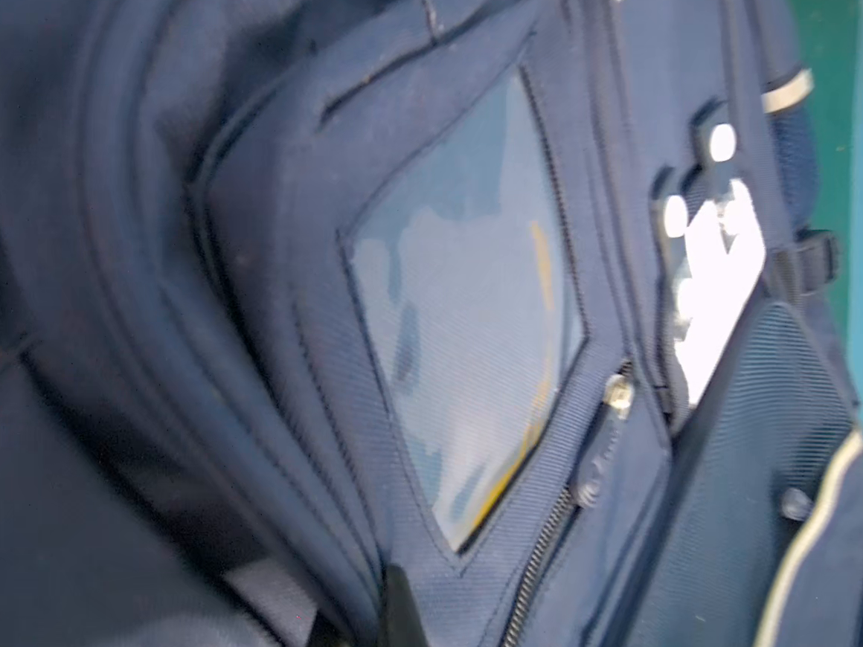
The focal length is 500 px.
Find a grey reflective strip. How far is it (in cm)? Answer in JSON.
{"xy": [795, 91], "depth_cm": 26.3}
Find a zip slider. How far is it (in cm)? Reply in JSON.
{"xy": [591, 471], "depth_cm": 15.2}
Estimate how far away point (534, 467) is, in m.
0.137
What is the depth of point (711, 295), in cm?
19.7
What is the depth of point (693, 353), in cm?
18.9
